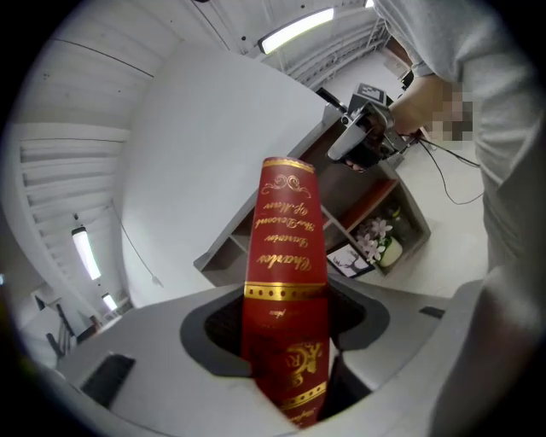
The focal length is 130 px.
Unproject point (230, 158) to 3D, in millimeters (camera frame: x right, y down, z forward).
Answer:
(-217, -260, 532)

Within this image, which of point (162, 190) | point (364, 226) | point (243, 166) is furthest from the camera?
point (162, 190)

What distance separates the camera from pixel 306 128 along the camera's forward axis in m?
0.444

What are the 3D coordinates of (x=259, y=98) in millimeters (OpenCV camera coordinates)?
(-84, -514, 444)

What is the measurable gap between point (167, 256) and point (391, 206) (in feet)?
4.573

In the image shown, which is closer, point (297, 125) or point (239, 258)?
point (297, 125)

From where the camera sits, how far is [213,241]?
653 millimetres

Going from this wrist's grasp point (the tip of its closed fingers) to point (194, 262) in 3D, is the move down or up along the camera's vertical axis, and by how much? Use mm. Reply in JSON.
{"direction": "down", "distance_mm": 174}

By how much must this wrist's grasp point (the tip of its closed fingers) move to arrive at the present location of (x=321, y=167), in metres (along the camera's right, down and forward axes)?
(0.153, -0.237, 0.351)

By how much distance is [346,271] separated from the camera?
508 mm

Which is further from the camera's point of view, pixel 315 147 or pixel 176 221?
pixel 176 221

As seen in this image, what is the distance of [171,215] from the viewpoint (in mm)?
684

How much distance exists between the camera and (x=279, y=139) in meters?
0.476

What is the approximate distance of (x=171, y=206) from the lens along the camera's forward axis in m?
0.668

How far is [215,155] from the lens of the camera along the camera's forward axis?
1.779 ft

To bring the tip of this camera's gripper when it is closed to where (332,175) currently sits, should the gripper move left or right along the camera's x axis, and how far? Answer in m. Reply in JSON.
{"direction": "right", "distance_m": 0.195}

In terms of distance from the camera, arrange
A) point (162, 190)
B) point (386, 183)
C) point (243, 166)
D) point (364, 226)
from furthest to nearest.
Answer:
point (162, 190) → point (243, 166) → point (364, 226) → point (386, 183)

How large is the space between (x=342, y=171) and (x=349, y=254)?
1.107 ft

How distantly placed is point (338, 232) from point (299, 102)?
557mm

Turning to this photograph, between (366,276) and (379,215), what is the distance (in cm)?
25.8

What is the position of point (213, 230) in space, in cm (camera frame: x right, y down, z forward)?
(-34.5, 7.5, 63.5)

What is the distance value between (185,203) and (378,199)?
0.891 meters

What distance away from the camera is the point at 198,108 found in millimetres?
498

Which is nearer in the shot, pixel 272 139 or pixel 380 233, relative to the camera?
pixel 380 233

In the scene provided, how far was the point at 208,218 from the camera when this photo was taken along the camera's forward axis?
2.052 ft

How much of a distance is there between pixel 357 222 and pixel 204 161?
708mm

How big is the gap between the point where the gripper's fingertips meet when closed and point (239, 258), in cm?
56.4
